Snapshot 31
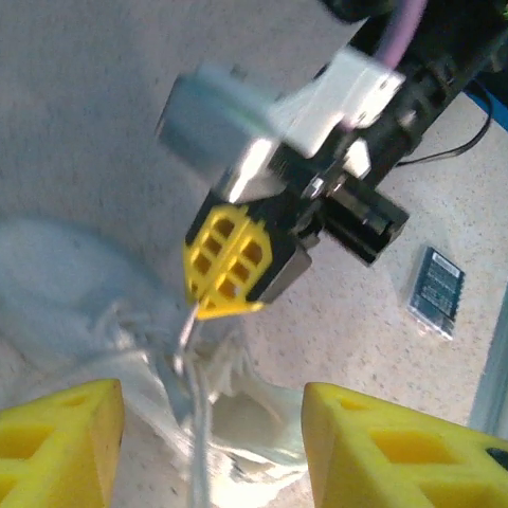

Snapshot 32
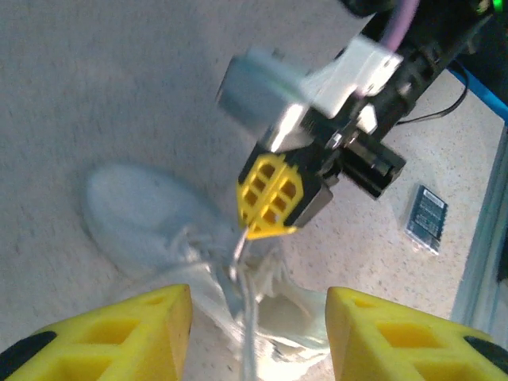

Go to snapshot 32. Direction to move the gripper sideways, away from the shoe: right.
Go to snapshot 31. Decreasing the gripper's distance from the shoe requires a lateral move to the left.
